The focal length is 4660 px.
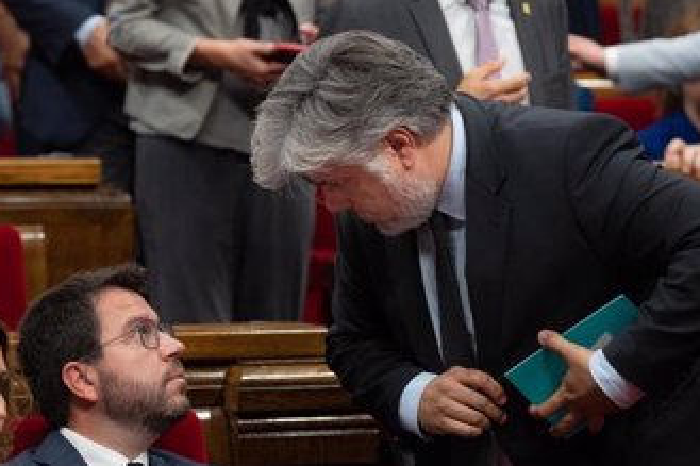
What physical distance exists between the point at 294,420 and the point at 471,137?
3.25 ft

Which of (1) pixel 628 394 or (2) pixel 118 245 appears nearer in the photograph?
(1) pixel 628 394

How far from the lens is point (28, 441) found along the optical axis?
5735mm

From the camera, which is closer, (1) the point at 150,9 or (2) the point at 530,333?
(2) the point at 530,333

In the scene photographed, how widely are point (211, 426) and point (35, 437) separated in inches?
19.2

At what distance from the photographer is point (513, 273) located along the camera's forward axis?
5278 millimetres

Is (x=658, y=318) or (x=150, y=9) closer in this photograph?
(x=658, y=318)

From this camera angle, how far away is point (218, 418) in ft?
20.3

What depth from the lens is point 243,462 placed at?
20.2 feet

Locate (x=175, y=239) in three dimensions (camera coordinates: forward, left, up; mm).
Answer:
(8140, 305, -11)

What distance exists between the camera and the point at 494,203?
526 centimetres

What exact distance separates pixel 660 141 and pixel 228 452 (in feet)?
10.4

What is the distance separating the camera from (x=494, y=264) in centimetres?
527

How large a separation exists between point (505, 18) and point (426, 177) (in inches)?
92.1

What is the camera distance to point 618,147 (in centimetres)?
529

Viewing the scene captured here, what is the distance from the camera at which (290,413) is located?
6.19 m

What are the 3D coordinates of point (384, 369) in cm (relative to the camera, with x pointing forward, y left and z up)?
(549, -4, -16)

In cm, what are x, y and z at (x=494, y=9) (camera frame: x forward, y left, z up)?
(750, -23, 36)

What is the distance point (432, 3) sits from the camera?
7278 millimetres

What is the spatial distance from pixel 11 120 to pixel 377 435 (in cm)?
444

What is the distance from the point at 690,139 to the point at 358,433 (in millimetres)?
2967
